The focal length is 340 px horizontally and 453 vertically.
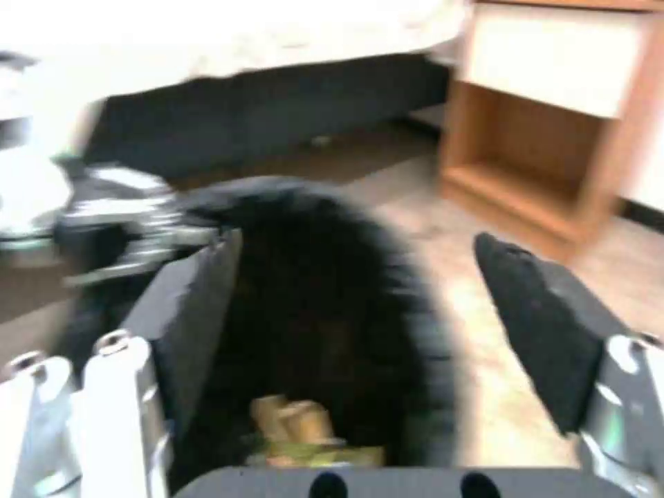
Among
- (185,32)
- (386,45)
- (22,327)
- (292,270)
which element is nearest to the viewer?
(292,270)

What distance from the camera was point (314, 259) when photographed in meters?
0.282

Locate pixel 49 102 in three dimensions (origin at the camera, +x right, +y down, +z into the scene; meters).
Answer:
(-0.172, -0.067, 0.201)

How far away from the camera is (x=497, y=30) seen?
0.830 m

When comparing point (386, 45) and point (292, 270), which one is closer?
point (292, 270)

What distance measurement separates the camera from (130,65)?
46.8 cm

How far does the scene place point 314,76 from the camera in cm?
75.2

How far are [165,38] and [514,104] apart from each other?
1.061 m

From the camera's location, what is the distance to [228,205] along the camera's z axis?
26.2 cm

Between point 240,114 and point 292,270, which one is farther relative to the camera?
point 240,114

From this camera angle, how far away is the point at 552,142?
105.4 centimetres

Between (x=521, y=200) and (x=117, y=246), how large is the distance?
36.89 inches

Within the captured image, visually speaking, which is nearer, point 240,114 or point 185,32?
point 185,32

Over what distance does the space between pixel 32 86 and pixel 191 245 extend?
11.3 cm

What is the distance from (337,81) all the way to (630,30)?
22.60 inches

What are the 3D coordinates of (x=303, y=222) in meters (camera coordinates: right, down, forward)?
(-0.024, -0.017, 0.269)

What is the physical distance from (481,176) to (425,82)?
267mm

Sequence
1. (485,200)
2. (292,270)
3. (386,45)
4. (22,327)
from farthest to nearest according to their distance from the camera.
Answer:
(485,200) > (386,45) > (22,327) > (292,270)

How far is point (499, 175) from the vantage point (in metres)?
1.012

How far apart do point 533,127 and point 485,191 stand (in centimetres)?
31.7

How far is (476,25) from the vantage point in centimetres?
86.9

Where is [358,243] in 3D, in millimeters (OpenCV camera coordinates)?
(19, -5, 254)

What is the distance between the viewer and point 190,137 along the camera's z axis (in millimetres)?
639
